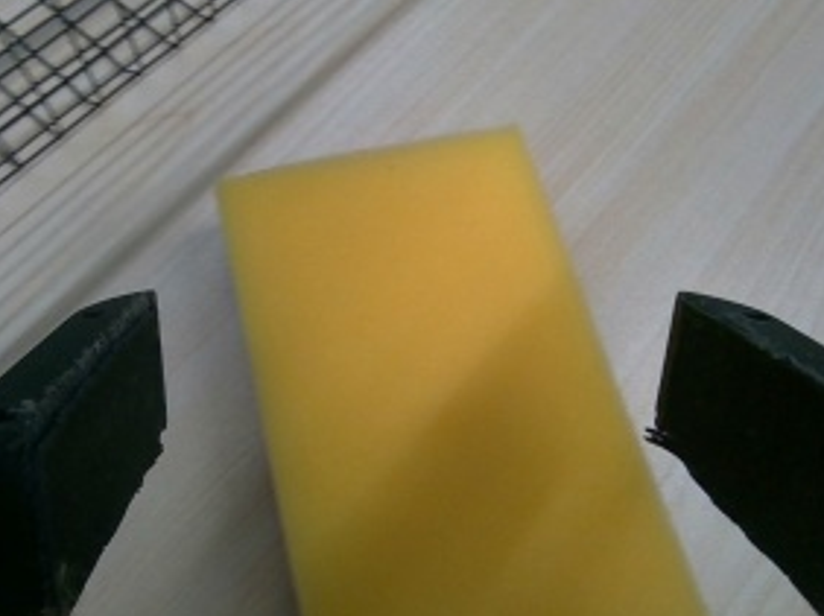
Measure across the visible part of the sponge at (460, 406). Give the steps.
Real size: about 6.9 cm
Edge pixels: (268, 443), (613, 377)
Apparent size = sqrt((613 - 268)^2 + (443 - 377)^2) = 351 px
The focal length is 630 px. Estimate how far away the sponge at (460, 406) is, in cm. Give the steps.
Distance from the camera = focal length * real size / apparent size = 630 * 6.9 / 351 = 12.4 cm
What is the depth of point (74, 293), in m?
0.152
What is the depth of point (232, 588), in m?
0.135
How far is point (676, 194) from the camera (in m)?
0.175
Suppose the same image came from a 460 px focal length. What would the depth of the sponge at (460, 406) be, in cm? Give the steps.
Distance from the camera = focal length * real size / apparent size = 460 * 6.9 / 351 = 9.0 cm
